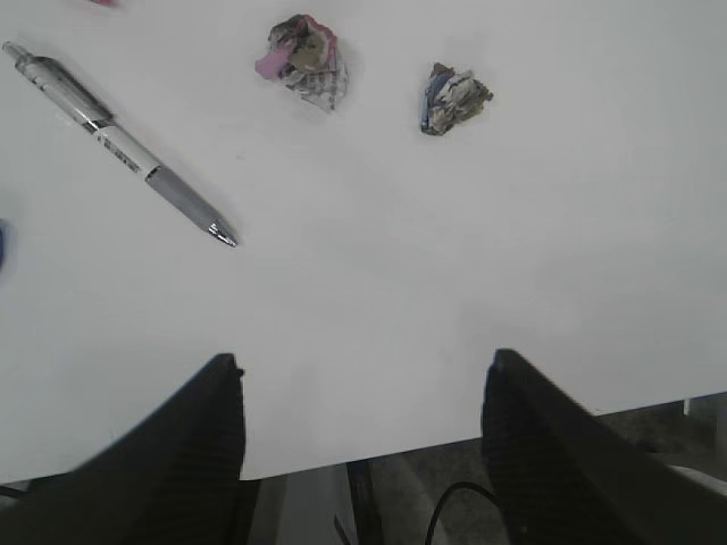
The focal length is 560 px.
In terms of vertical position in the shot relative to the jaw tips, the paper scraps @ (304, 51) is further up.
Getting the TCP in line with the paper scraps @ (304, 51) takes 0.9 inches to the left and 2.0 inches up.
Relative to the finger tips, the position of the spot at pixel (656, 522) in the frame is lower.
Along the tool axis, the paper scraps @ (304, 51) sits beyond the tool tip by 6.9 inches.
